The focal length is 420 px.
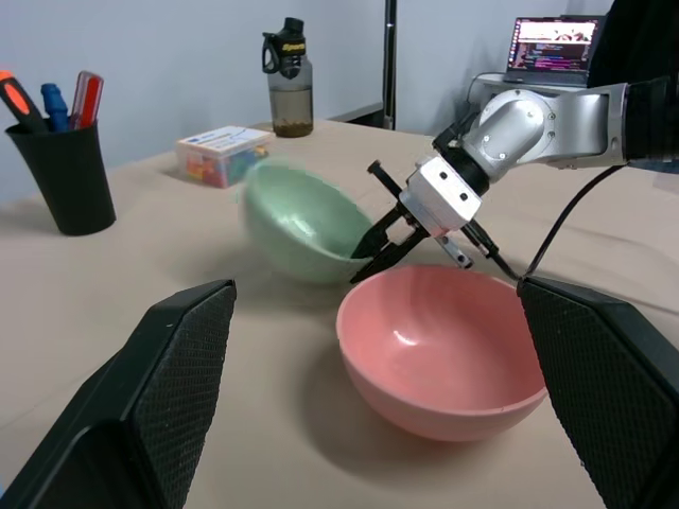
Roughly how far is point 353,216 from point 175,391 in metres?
0.338

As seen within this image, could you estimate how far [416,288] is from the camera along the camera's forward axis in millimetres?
313

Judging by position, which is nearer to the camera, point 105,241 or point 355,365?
point 355,365

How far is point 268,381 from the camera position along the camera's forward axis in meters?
0.286

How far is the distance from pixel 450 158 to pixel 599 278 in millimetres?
187

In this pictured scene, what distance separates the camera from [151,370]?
0.062 meters

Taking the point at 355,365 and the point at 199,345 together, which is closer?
the point at 199,345

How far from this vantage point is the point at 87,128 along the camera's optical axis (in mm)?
437

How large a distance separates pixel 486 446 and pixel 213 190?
0.490 m

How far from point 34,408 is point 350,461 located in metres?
0.215

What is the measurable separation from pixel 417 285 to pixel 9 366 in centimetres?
31.1

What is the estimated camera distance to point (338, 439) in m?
0.247

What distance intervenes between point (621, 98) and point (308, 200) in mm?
260

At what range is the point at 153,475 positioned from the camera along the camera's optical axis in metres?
0.061

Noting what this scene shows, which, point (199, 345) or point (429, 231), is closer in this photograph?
point (199, 345)

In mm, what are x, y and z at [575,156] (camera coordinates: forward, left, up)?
(312, -175, 76)

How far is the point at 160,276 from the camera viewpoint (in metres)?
0.405

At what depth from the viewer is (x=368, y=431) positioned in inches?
9.89

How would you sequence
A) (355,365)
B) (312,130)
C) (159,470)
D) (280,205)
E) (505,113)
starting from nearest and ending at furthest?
(159,470) < (355,365) < (505,113) < (280,205) < (312,130)

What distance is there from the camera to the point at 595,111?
0.987ft

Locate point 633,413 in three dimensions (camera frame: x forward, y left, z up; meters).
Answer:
(0.063, -0.044, -0.024)

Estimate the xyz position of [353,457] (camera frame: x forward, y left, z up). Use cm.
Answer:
(23.7, -0.7, -11.3)

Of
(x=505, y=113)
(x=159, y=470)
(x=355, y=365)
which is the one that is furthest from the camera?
(x=505, y=113)
